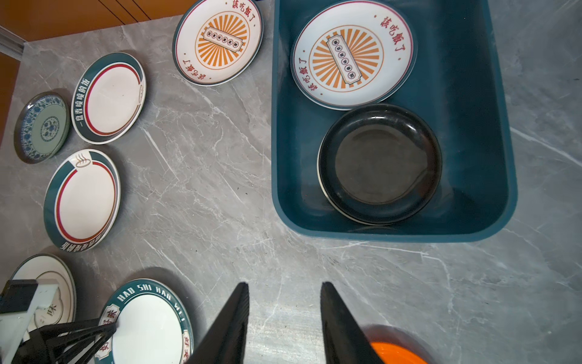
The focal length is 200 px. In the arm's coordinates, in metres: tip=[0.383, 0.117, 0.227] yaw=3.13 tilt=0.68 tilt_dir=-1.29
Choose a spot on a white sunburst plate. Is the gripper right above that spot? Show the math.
White sunburst plate: pixel (352, 53)
Going straight down, the gripper lands at: (315, 239)
Offset right in the picture ≈ 0.066 m
Offset up in the picture ≈ 0.257 m
Picture right, in the arm's axes = (cos(yaw), sin(yaw)) = (cos(3.13), sin(3.13)) = (-1.000, 0.012)
Picture up, in the arm's axes = (-sin(yaw), cos(yaw)) = (-0.012, -1.000)
Move = offset right × picture right + offset up × picture up = 0.066 × (-1.000, 0.012) + 0.257 × (-0.012, -1.000) = (-0.069, -0.256) m
Goal = tip + move = (0.383, 0.117) + (-0.069, -0.256) = (0.314, -0.139) m
Distance to move = √((-0.069)² + (-0.256)²) = 0.265 m
Lined up (within 0.02 m)? 0.265 ≥ 0.02, so no
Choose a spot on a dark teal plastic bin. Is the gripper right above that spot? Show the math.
Dark teal plastic bin: pixel (451, 90)
Going straight down, the gripper lands at: (315, 239)
Offset right in the picture ≈ 0.190 m
Offset up in the picture ≈ 0.186 m
Picture right, in the arm's axes = (cos(yaw), sin(yaw)) = (cos(3.13), sin(3.13)) = (-1.000, 0.012)
Picture up, in the arm's axes = (-sin(yaw), cos(yaw)) = (-0.012, -1.000)
Move = offset right × picture right + offset up × picture up = 0.190 × (-1.000, 0.012) + 0.186 × (-0.012, -1.000) = (-0.192, -0.184) m
Goal = tip + move = (0.383, 0.117) + (-0.192, -0.184) = (0.191, -0.067) m
Distance to move = √((-0.192)² + (-0.184)²) = 0.266 m
Lined up (within 0.02 m)? 0.266 ≥ 0.02, so no
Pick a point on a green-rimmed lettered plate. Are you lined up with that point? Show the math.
Green-rimmed lettered plate: pixel (152, 336)
Going straight down, the gripper lands at: (315, 239)
Offset right in the picture ≈ -0.267 m
Offset up in the picture ≈ -0.150 m
Picture right, in the arm's axes = (cos(yaw), sin(yaw)) = (cos(3.13), sin(3.13)) = (-1.000, 0.012)
Picture up, in the arm's axes = (-sin(yaw), cos(yaw)) = (-0.012, -1.000)
Move = offset right × picture right + offset up × picture up = -0.267 × (-1.000, 0.012) + (-0.150) × (-0.012, -1.000) = (0.269, 0.147) m
Goal = tip + move = (0.383, 0.117) + (0.269, 0.147) = (0.652, 0.264) m
Distance to move = √(0.269² + 0.147²) = 0.307 m
Lined up (within 0.02 m)? 0.307 ≥ 0.02, so no
